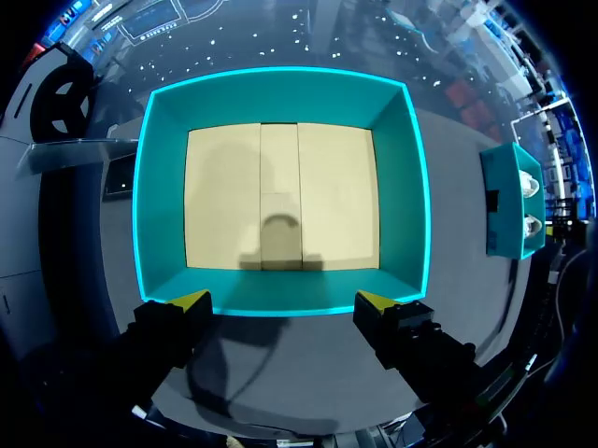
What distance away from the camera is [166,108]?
8.97 inches

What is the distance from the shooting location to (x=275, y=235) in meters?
0.33

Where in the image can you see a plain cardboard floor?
(281,196)

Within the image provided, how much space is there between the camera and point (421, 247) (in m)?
0.21

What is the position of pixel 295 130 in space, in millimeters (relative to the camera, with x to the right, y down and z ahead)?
(6, -167, 327)

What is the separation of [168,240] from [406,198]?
1.204 feet

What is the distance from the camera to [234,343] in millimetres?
336

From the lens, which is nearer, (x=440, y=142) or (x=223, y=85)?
(x=223, y=85)

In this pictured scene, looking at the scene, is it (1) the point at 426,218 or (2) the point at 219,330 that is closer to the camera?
(1) the point at 426,218

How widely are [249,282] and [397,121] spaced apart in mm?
327

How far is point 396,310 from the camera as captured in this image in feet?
0.23

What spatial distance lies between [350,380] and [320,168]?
47.8cm

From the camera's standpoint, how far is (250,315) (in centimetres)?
19.6

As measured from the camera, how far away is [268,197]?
0.33 metres

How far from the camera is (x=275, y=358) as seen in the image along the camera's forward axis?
339 mm

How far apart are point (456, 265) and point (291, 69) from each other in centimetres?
52.4

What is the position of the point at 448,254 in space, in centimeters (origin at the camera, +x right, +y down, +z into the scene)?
(36.0, 7.1, 35.0)

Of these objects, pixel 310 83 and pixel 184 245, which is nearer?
pixel 310 83
